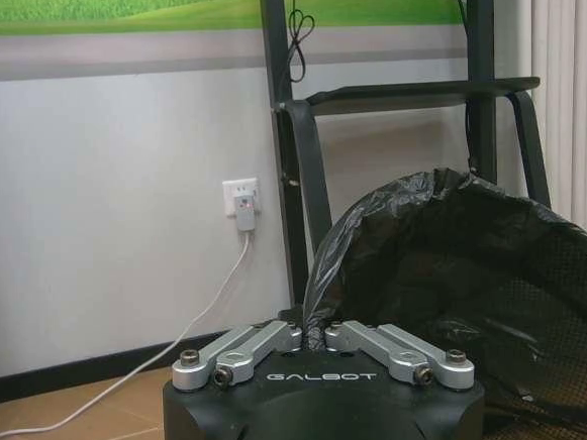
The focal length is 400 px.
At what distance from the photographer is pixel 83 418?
0.79 metres

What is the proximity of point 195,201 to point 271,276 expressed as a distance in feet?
0.88

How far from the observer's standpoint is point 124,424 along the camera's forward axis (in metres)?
0.76

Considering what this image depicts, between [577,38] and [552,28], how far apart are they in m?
0.09

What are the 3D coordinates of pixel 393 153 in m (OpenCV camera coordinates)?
(0.264, -0.174, 1.057)

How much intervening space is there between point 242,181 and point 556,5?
867 mm

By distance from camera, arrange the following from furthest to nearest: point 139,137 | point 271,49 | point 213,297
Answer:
point 213,297 → point 139,137 → point 271,49

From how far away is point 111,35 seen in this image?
0.84 metres

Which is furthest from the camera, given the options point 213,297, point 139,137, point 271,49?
point 213,297

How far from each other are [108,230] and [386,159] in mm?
708

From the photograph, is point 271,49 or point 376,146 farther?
point 376,146

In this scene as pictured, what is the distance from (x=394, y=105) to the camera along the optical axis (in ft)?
2.83

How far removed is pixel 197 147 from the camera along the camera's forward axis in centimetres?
92.0

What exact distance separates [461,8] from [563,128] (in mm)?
401

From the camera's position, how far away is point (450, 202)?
24.3cm

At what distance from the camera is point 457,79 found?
42.84 inches

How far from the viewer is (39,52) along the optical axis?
80.6 cm

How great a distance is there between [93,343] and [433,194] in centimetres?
93.0

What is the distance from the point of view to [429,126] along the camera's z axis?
1078 millimetres

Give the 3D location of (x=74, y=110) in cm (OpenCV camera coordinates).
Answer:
(-46.8, -23.4, 83.8)

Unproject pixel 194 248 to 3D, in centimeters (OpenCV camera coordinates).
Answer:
(-23.8, 7.0, 95.0)

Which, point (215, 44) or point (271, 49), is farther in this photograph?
point (215, 44)
